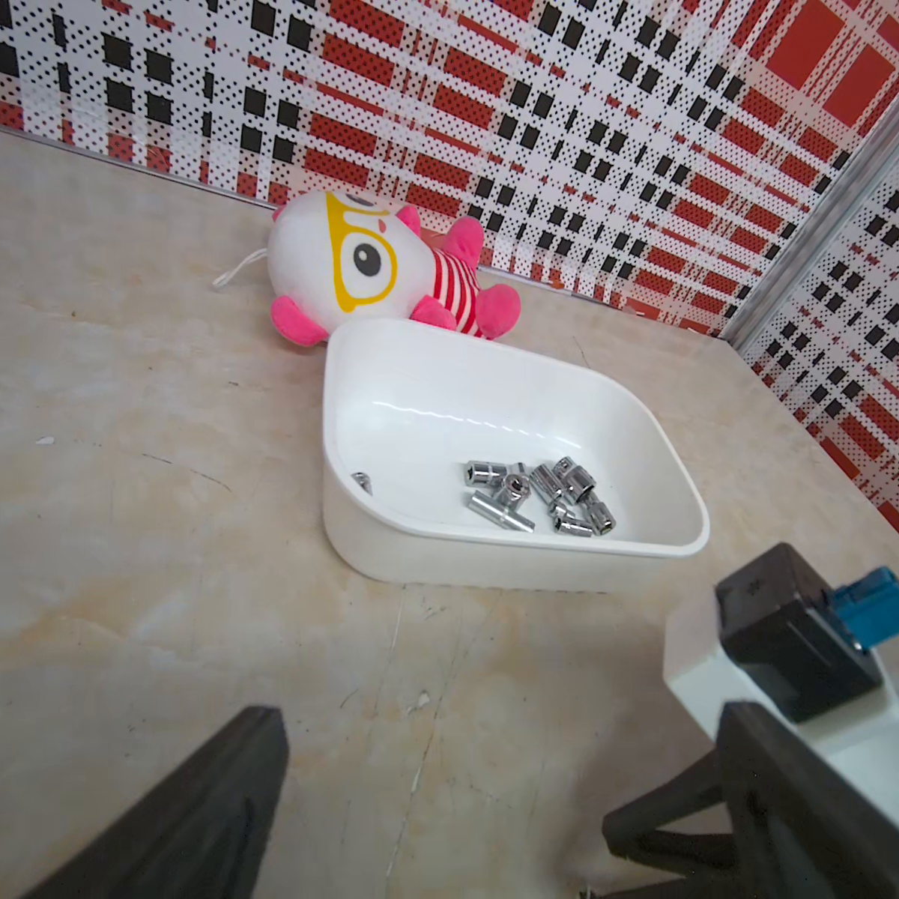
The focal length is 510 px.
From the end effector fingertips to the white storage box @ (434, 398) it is 0.295 m.
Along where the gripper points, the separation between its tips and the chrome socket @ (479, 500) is 0.221 m.
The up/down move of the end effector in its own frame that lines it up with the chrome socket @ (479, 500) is 0.095 m down.
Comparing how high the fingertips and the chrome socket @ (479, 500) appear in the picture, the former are lower.
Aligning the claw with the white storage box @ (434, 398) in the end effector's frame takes 0.047 m to the left and 0.052 m down.
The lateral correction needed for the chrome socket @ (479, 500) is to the left.
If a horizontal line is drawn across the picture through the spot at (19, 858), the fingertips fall above it.
